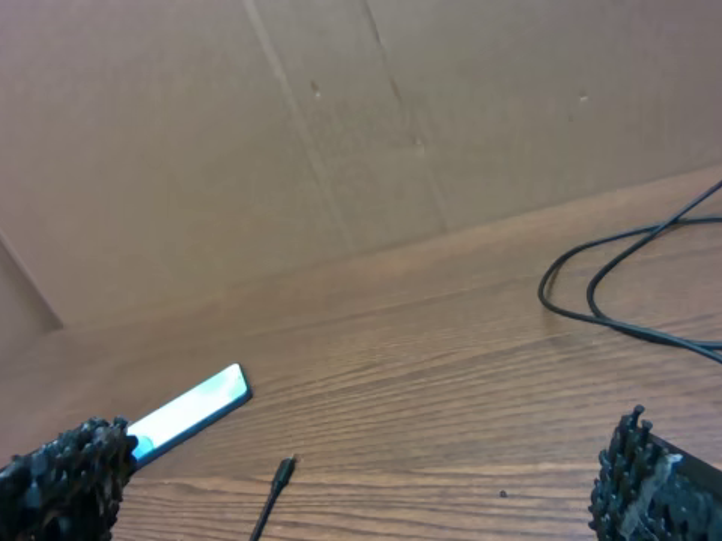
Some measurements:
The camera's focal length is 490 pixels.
What direction, left or right, puts the gripper in line with the phone?
left
Forward gap along the gripper's pointing direction between gripper tips and the phone?
11.9 inches
